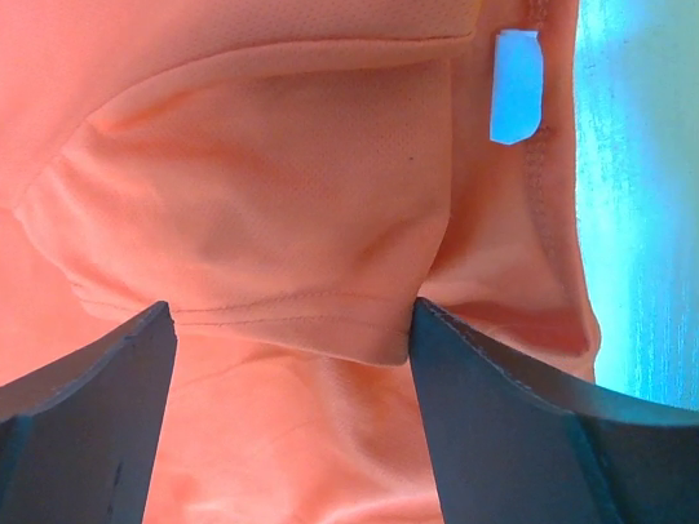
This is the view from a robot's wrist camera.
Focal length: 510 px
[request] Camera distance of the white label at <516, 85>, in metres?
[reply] 0.119 metres
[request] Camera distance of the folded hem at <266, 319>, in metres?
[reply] 0.162 metres
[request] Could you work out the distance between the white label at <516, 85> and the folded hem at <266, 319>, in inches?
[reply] 3.8 inches
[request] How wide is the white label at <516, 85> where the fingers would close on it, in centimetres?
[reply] 1.1 centimetres
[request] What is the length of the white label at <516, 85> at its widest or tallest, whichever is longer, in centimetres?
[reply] 2.6 centimetres
